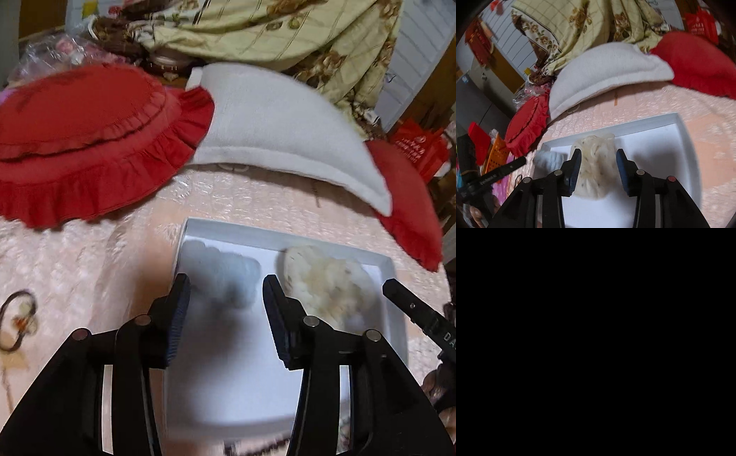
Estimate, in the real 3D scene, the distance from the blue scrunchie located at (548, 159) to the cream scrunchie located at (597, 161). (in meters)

0.136 meters.

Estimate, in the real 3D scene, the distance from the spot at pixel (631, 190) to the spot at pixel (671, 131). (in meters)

0.159 meters.

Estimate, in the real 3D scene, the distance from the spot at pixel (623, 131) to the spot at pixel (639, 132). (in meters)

0.032 meters.

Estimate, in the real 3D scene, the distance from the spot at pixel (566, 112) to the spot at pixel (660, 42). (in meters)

0.447 meters.

